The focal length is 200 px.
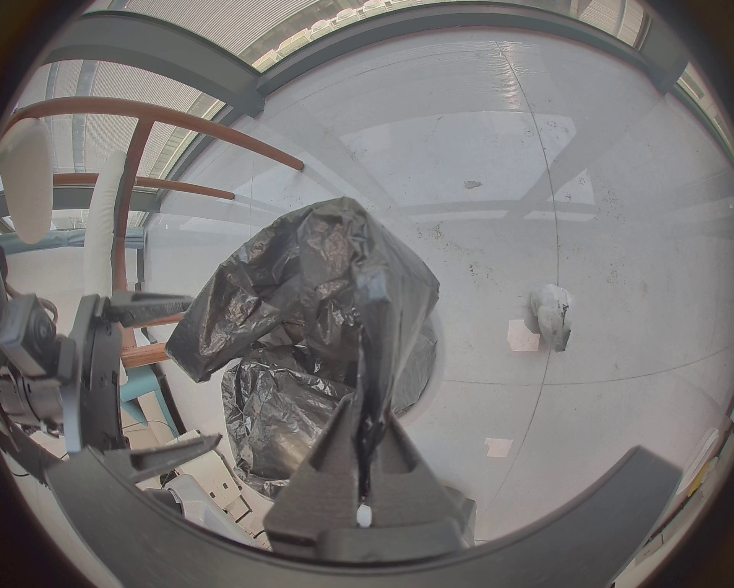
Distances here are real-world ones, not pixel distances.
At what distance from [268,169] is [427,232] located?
0.52m

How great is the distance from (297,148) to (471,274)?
0.56 metres

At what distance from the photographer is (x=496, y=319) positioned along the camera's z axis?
32.7cm

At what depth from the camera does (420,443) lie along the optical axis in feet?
1.35

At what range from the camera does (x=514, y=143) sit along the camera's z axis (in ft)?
0.85

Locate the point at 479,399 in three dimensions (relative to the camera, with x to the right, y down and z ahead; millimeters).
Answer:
(243, 221, 350)

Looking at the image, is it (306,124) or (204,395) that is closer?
(306,124)

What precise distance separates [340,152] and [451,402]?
626 mm

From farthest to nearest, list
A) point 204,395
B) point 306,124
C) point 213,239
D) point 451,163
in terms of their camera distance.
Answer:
point 204,395, point 213,239, point 306,124, point 451,163

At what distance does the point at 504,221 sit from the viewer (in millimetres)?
297

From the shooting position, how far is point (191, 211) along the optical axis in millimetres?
782

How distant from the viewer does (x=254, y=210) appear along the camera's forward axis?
55.9 cm

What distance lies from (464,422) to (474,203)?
45.7cm

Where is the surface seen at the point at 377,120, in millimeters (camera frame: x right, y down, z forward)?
(29, -399, 362)

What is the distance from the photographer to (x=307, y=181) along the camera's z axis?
1.507 ft

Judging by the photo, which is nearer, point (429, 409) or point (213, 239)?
point (429, 409)

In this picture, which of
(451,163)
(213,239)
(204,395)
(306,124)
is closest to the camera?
(451,163)

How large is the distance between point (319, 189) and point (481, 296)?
43.5cm

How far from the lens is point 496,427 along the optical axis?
33.7cm

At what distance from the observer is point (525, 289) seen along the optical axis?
0.979 ft

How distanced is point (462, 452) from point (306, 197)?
750 mm

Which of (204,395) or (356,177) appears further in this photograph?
(204,395)

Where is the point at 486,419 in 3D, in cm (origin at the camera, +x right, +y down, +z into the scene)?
(26.6, 27.3, 34.6)
